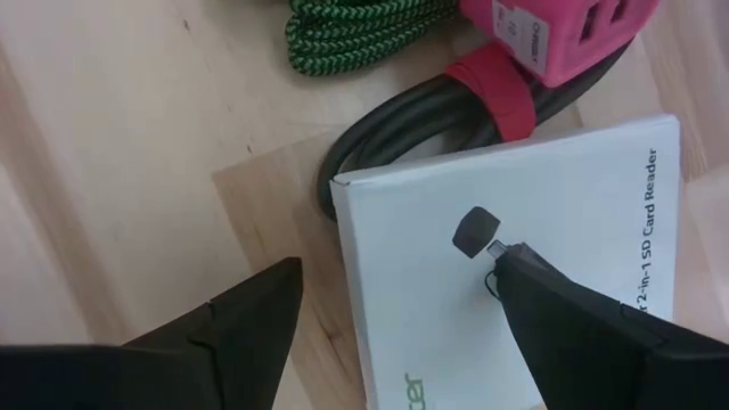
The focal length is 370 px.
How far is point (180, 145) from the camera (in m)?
0.084
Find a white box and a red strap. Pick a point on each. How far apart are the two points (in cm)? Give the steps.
White box: at (578, 189), depth: about 9.5 cm
Red strap: at (484, 70), depth: about 9.9 cm
Difference across the image: about 4.0 cm
Depth difference = 9.9 - 9.5 = 0.4 cm
Total distance = sqrt(difference across the image^2 + depth difference^2) = sqrt(4.0^2 + 0.4^2) = 4.0 cm
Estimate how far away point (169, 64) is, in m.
0.083
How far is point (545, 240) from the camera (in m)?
0.096
